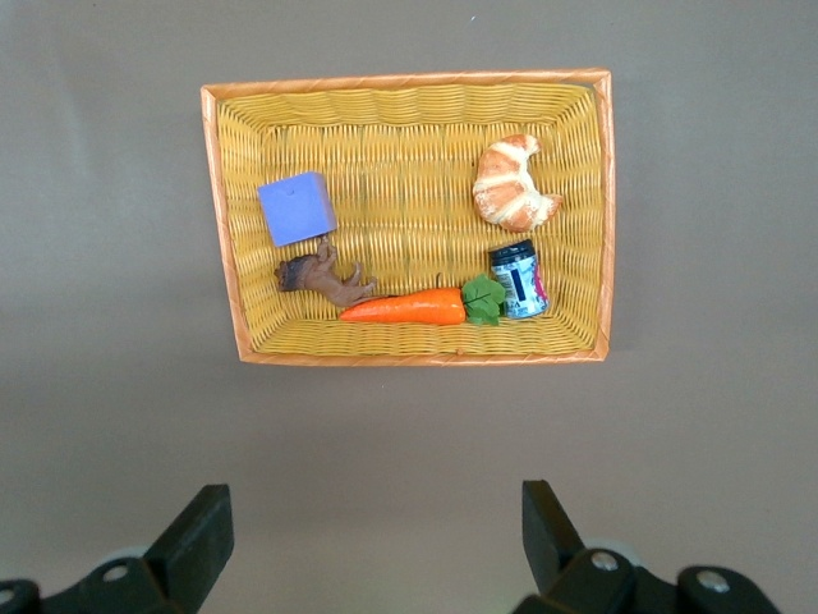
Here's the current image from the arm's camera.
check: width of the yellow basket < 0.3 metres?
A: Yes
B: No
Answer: B
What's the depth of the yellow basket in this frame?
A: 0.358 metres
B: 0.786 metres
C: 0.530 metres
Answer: C
